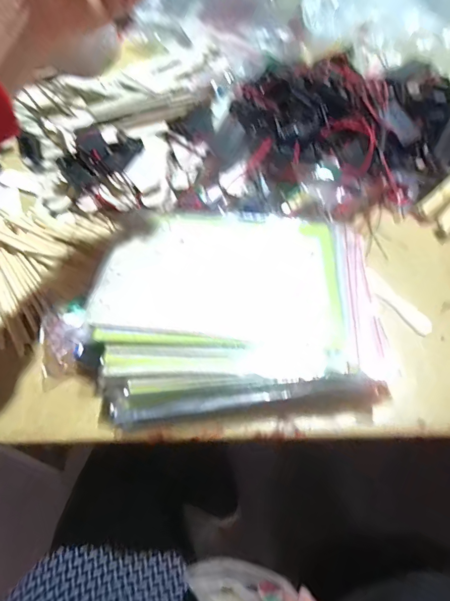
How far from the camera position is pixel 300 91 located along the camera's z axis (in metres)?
0.493

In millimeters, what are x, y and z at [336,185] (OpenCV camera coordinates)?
(128, -132, 463)

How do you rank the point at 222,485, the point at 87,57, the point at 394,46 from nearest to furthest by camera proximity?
the point at 394,46 → the point at 87,57 → the point at 222,485

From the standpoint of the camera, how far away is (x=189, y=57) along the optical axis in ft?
2.301

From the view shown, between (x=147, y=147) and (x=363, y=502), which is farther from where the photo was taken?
(x=363, y=502)

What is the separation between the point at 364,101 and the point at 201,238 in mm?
272

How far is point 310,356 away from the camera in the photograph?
1.117 feet

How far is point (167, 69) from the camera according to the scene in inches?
26.59

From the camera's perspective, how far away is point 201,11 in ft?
2.504

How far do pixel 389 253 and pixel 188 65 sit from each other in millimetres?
482

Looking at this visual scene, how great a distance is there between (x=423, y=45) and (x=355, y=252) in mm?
427

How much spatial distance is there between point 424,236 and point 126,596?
519mm

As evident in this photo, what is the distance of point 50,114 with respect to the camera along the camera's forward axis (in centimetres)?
57.4

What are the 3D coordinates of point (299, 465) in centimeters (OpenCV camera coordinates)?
(18.5, 41.1, 100.4)

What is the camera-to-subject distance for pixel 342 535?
0.894 metres

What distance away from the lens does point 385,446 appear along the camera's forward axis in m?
0.935

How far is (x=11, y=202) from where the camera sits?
1.669 feet

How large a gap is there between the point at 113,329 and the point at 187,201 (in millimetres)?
178

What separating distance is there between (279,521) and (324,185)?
82.1 cm

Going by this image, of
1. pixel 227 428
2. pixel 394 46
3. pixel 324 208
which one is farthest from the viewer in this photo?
pixel 394 46

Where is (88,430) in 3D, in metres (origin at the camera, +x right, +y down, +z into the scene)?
(-0.123, 0.117, 0.364)

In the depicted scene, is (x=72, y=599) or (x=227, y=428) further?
(x=72, y=599)

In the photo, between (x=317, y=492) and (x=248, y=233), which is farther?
(x=317, y=492)
